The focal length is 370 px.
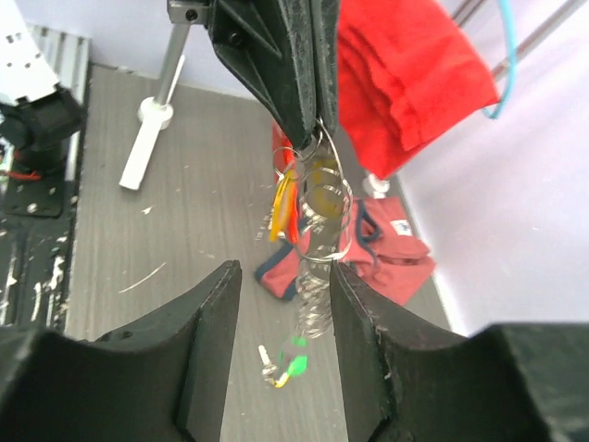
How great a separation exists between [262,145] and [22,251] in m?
0.470

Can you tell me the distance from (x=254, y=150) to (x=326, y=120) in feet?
2.069

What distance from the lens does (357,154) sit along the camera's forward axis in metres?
0.690

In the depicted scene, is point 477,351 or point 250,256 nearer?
point 477,351

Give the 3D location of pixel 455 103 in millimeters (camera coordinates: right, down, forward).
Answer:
(235, -172, 534)

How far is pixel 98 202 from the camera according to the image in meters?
0.561

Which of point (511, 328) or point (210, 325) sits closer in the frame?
point (511, 328)

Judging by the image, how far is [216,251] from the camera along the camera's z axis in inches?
23.91

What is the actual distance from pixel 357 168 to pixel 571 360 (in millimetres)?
873

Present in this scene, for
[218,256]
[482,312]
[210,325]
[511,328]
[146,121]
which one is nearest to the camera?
[511,328]

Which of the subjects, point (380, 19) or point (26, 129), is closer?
point (26, 129)

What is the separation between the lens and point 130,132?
65.0cm

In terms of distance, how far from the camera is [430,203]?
2.838 ft

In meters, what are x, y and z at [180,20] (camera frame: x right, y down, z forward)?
(-0.055, -0.097, 0.175)

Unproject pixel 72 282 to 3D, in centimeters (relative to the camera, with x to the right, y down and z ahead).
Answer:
(-30.3, 8.4, 48.8)

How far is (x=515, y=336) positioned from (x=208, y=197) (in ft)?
2.120

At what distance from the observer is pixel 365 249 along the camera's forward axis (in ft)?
2.298

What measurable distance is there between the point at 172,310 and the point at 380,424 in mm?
55

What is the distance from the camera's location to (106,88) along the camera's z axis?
26.72 inches

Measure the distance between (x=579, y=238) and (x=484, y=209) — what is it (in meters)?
0.175

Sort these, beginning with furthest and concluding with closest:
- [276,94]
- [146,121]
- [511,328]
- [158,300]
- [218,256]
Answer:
[146,121], [218,256], [158,300], [276,94], [511,328]

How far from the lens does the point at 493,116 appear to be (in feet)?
1.775

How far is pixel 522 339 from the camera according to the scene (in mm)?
34
